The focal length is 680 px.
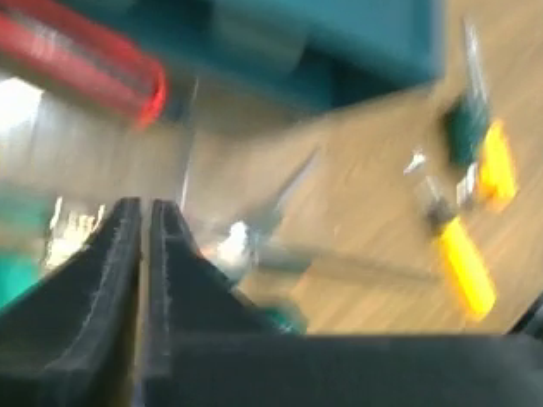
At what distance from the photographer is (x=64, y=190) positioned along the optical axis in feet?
1.215

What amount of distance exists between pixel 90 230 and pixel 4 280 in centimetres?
6.8

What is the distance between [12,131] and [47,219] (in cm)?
5.2

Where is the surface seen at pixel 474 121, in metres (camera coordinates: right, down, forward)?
(0.168, -0.069, 0.586)

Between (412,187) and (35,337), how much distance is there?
510 millimetres

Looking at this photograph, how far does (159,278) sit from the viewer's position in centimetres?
9.7

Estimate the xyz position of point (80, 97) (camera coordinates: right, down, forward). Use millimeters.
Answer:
(-112, -62, 382)

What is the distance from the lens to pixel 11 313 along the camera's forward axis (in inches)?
3.29

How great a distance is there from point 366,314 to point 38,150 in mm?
270

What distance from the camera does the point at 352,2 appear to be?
301 mm

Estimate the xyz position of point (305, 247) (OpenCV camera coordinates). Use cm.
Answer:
(2.3, 3.0, 48.3)

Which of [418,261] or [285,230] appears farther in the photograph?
[418,261]

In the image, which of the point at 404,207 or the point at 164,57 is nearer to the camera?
the point at 164,57

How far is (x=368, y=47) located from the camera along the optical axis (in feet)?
1.008

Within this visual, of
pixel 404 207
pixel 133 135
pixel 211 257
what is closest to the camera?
pixel 133 135

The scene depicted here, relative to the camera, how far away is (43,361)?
66 mm

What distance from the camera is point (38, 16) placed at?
0.277 meters

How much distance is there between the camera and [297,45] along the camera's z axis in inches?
14.36

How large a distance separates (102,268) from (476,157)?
0.536 metres

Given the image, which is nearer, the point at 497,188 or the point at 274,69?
the point at 274,69

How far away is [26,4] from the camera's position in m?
0.274

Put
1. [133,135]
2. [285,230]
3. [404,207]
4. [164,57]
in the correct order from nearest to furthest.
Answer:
[164,57] < [133,135] < [285,230] < [404,207]
